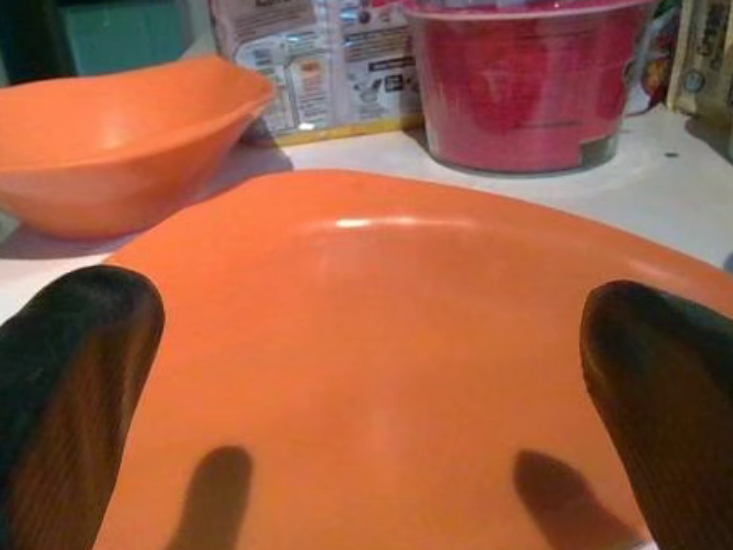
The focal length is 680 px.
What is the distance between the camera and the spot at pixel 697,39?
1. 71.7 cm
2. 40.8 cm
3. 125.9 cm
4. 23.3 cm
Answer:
2. 40.8 cm
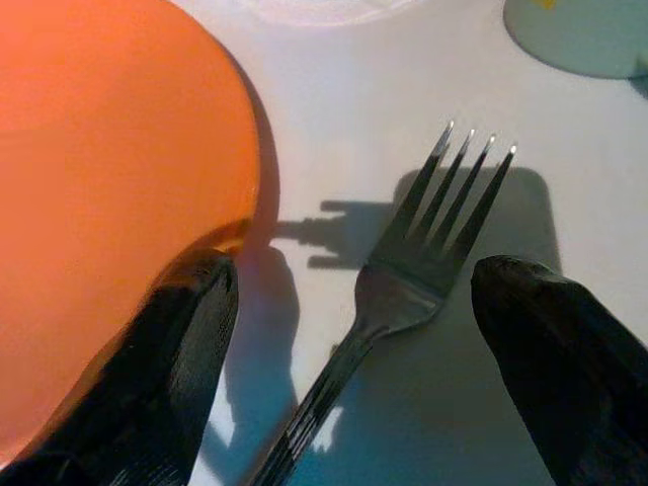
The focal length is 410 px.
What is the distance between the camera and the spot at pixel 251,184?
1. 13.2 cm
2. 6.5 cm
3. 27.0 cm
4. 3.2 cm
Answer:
1. 13.2 cm
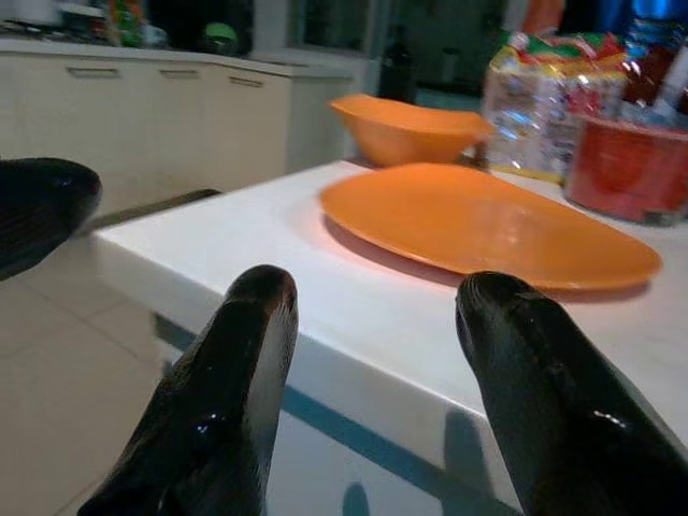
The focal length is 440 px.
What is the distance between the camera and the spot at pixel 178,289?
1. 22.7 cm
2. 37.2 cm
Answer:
1. 22.7 cm
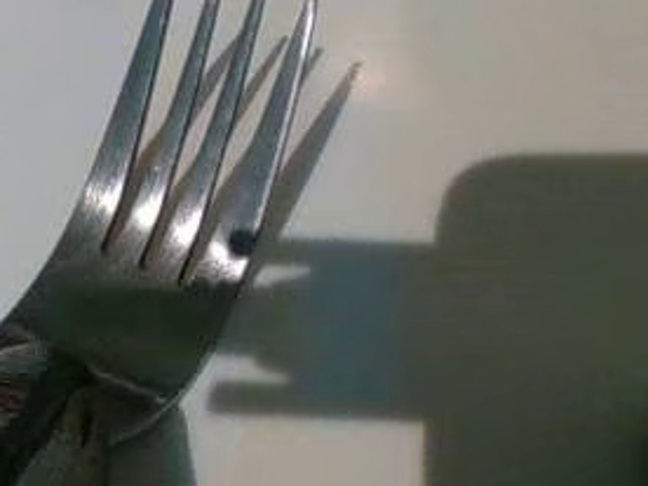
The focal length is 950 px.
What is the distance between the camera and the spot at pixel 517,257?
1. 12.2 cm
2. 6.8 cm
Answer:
1. 12.2 cm
